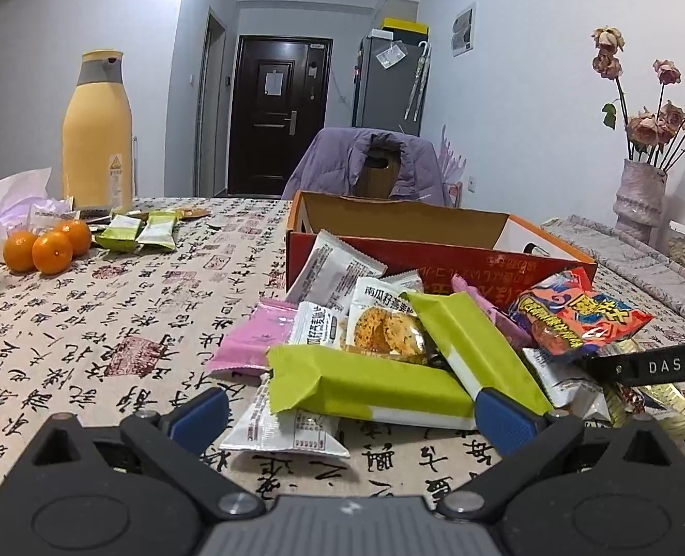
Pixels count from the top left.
Of the surface at (x=192, y=104) and the surface at (x=554, y=28), the one in front from the camera's view is the surface at (x=554, y=28).
Straight-line distance, the surface at (x=192, y=104) to the surface at (x=354, y=274): 337.8 centimeters.
The surface at (x=354, y=274) is at a depth of 30.6 centimeters.
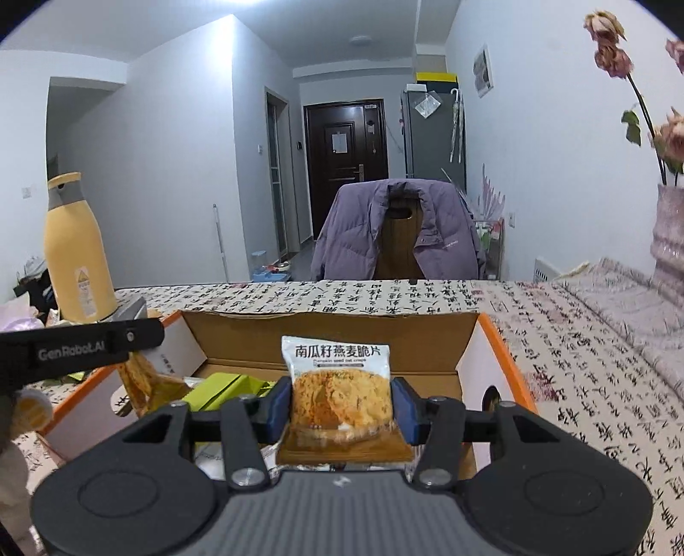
Of the surface at (x=563, y=251) and the surface at (x=275, y=55), the one in front from the camera's view is the surface at (x=563, y=251).
Straight-line distance, the surface at (x=563, y=251) to the surface at (x=109, y=341): 135.6 centimeters.
The surface at (x=488, y=71) is at a depth of 144.3 centimeters.
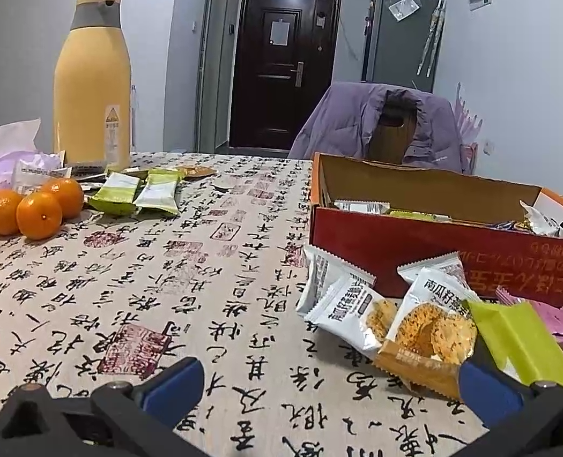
Of the surface at (x=336, y=436) and the surface at (x=240, y=265), the one in front from the camera's view is the surface at (x=336, y=436).
Straight-line distance, the surface at (x=240, y=265) to the surface at (x=129, y=203): 17.6 centimeters.
The surface at (x=488, y=65) is at a depth of 191.7 centimeters.
